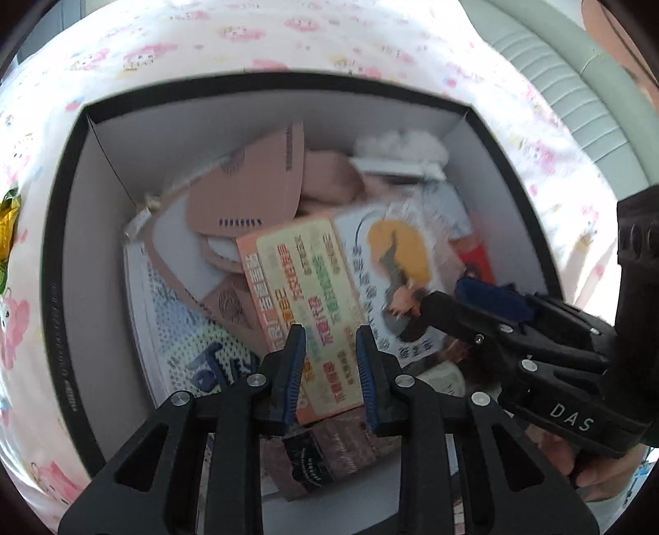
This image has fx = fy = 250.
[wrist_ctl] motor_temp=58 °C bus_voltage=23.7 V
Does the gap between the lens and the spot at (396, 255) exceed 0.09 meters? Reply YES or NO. YES
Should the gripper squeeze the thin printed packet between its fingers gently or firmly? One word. Gently
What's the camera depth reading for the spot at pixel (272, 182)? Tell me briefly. Around 0.135 meters.
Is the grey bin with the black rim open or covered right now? It's open at the top, with the items inside visible.
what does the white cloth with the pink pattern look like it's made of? It looks like soft printed fabric.
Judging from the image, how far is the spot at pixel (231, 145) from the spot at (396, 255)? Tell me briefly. Approximately 0.129 meters.
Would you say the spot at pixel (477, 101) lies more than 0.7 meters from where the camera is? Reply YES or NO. NO
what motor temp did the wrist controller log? It logged a motor temperature of 58 °C.
